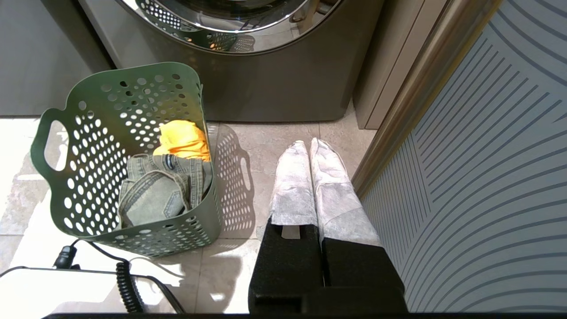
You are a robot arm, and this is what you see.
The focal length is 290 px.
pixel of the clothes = x=176, y=168
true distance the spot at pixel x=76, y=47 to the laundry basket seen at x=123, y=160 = 12.2 inches
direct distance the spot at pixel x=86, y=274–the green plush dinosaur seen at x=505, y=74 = not found
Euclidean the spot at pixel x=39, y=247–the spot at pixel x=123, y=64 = 20.4 inches
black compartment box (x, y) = can't see any black compartment box
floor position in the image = x=274, y=133
